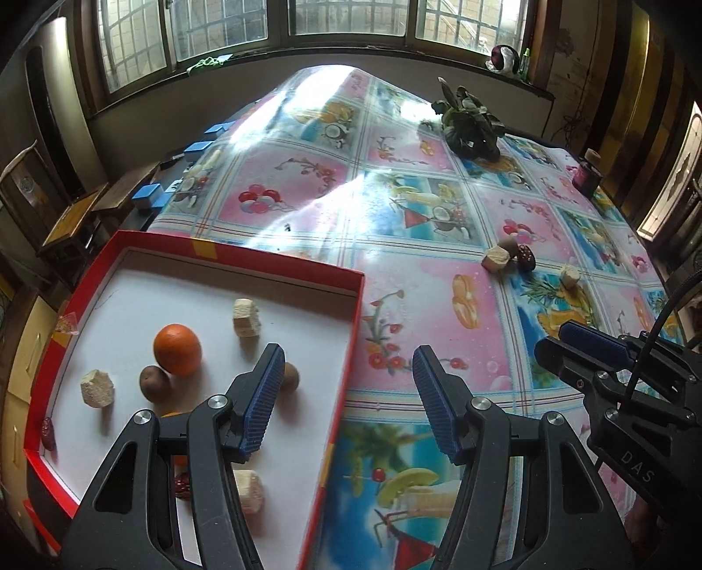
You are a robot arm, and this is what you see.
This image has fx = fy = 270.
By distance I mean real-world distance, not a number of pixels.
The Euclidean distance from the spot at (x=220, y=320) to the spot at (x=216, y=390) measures 2.2 inches.
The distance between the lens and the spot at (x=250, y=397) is 3.0 inches.
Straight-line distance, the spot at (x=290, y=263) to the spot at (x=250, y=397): 5.1 inches.
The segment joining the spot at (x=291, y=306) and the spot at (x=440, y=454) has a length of 5.9 inches.
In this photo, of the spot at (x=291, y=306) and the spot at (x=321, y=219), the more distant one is the spot at (x=321, y=219).
